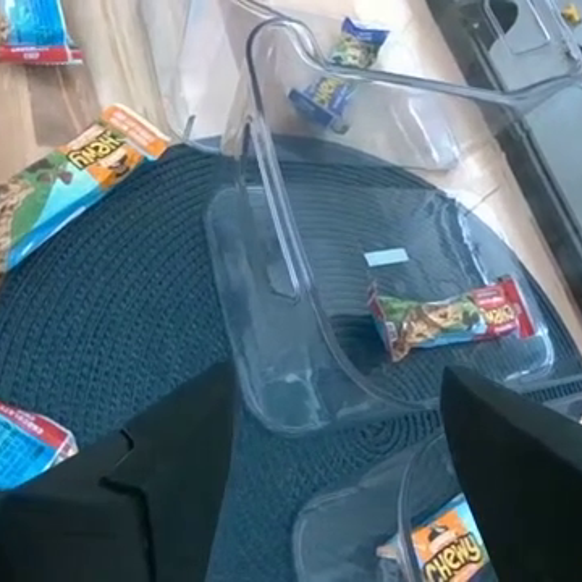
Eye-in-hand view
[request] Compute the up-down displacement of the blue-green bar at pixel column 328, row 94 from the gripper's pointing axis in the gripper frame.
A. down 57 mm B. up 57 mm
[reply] B
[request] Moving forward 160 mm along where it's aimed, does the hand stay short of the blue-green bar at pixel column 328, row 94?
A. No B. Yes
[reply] B
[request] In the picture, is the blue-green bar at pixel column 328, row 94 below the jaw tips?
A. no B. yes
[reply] A
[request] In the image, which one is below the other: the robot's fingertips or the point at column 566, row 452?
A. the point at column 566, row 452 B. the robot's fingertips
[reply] A
